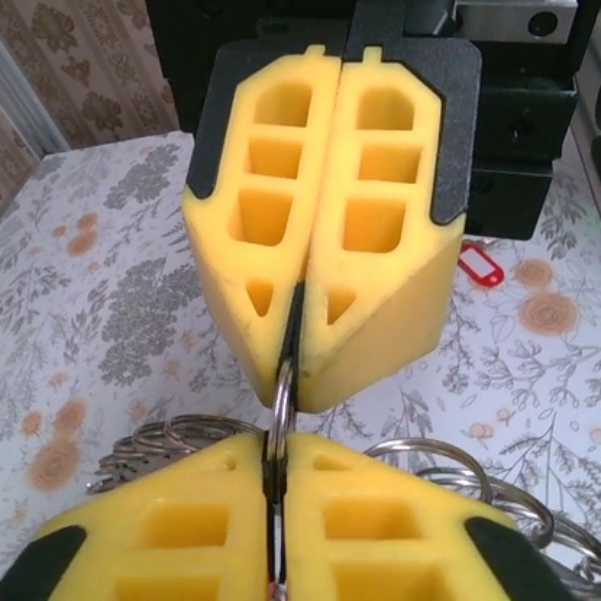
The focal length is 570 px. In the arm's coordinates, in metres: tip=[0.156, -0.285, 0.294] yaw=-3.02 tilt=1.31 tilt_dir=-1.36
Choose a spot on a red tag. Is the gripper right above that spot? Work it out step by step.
Red tag: at (480, 267)
Where the gripper would land: below the picture
Offset right in the picture ≈ 0.092 m
Offset up in the picture ≈ 0.288 m
Picture right, in the arm's axes = (cos(yaw), sin(yaw)) = (cos(-3.02), sin(-3.02)) = (-0.993, -0.121)
Picture up, in the arm's axes = (-sin(yaw), cos(yaw)) = (0.121, -0.993)
Move = offset right * picture right + offset up * picture up = 0.092 * (-0.993, -0.121) + 0.288 * (0.121, -0.993) = (-0.057, -0.297) m
Goal = tip + move = (0.156, -0.285) + (-0.057, -0.297) = (0.099, -0.582) m
Distance to move = sqrt((-0.057)^2 + (-0.297)^2) = 0.302 m
Lined up (within 0.02 m)? 0.302 >= 0.02, so no
